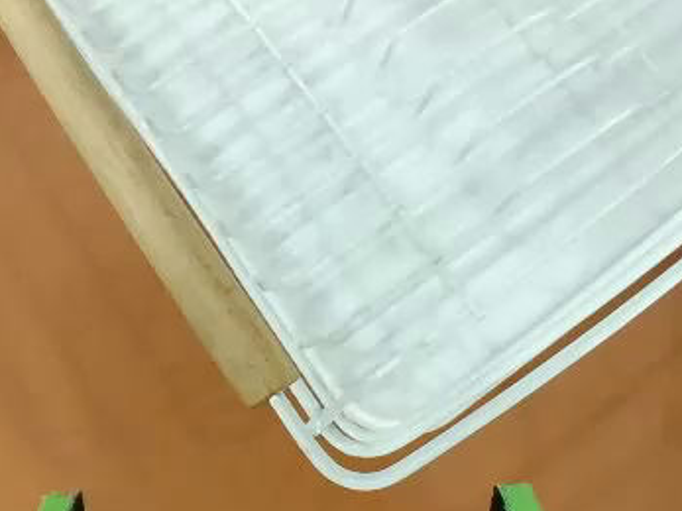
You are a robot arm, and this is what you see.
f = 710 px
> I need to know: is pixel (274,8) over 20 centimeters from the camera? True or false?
True.
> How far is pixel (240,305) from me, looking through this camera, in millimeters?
160 millimeters.
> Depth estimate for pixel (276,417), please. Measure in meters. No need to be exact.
0.29 meters.
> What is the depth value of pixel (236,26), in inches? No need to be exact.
12 inches.
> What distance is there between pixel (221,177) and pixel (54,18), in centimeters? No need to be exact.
13 centimeters.
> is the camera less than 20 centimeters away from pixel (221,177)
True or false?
False.
